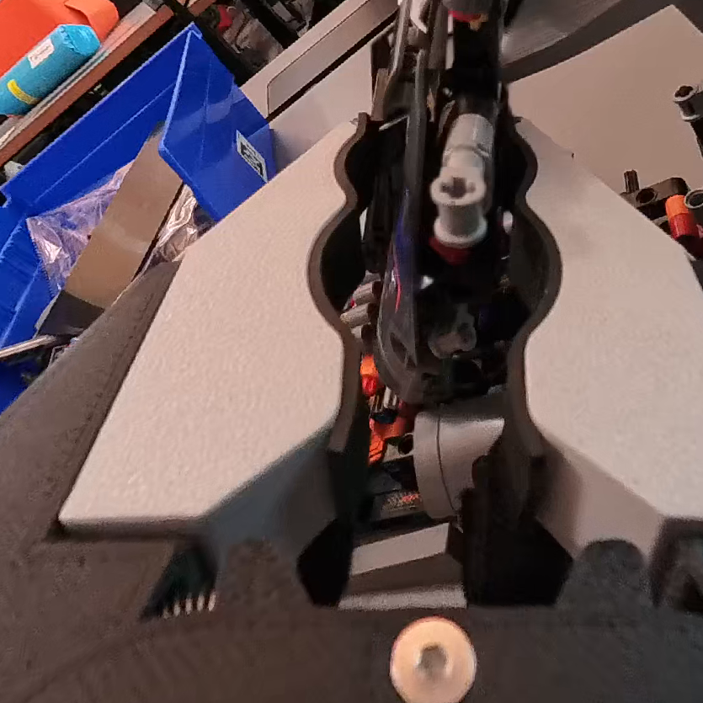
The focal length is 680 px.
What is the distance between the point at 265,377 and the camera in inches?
3.19

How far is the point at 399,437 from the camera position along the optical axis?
7.93 inches

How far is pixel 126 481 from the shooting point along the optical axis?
74mm

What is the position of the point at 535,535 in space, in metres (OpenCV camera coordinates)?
(0.032, 0.029, 0.120)

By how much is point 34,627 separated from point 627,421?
5.6 centimetres

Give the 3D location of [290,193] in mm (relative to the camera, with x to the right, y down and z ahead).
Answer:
(-9, -26, 107)

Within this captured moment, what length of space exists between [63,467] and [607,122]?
25.8 centimetres

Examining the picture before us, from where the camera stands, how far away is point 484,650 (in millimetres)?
56

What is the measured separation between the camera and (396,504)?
0.719 feet

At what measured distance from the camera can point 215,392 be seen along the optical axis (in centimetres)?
8.0

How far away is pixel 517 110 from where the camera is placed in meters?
0.323

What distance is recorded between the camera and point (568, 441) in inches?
2.79

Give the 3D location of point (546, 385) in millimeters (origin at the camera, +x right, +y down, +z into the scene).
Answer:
(22, 3, 76)

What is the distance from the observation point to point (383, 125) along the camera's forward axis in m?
0.118
